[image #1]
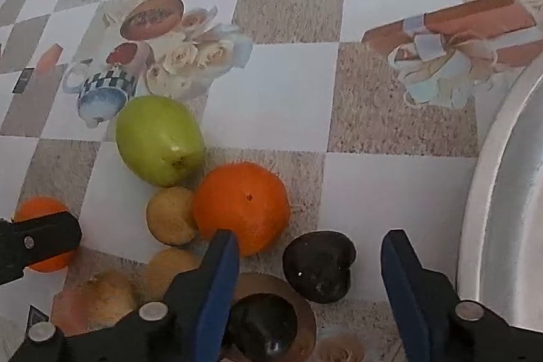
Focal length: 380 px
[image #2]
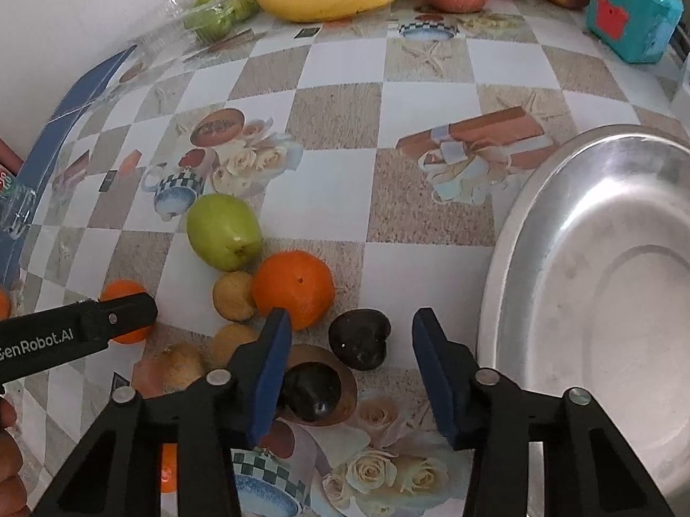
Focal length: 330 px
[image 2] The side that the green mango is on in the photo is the left.
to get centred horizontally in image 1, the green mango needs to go right.
